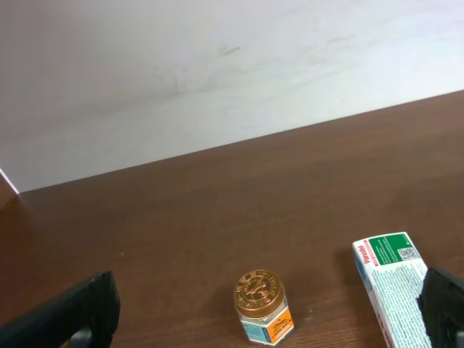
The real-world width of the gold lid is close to 0.040 m.
